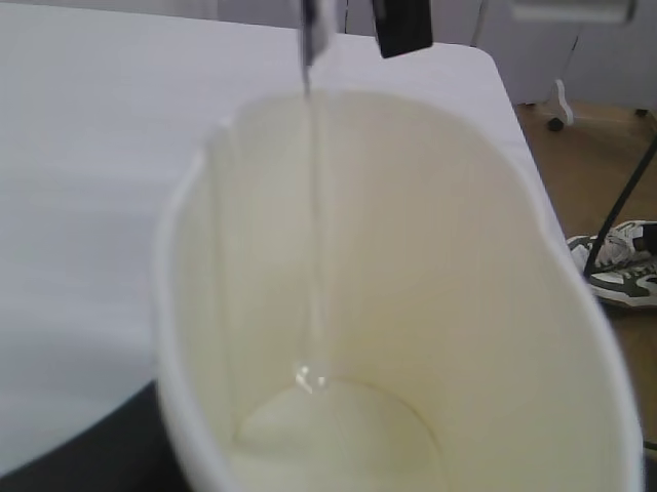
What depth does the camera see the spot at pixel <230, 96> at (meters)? ~0.368 meters
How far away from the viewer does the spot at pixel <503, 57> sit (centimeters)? ~160.8 centimeters
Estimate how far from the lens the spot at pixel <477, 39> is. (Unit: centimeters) ~154.6 centimeters
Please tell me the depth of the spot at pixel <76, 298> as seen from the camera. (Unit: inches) ~8.8 inches
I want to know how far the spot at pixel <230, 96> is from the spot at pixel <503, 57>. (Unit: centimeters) ~145.8 centimeters
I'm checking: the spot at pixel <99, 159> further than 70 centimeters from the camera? no
